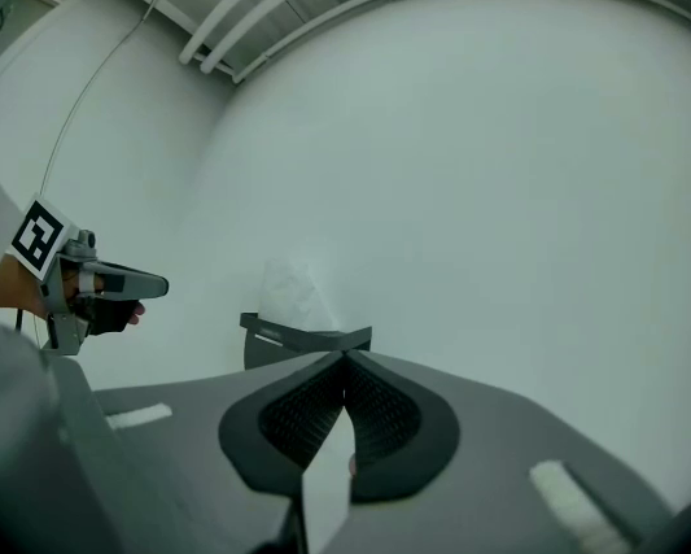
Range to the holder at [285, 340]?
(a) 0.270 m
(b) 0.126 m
(a)
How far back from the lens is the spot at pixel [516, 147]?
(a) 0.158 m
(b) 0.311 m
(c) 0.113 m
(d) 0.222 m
(d)
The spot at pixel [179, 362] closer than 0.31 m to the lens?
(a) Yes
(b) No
(b)
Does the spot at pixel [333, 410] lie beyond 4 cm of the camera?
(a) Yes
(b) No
(a)
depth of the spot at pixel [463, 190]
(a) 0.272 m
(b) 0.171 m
(a)
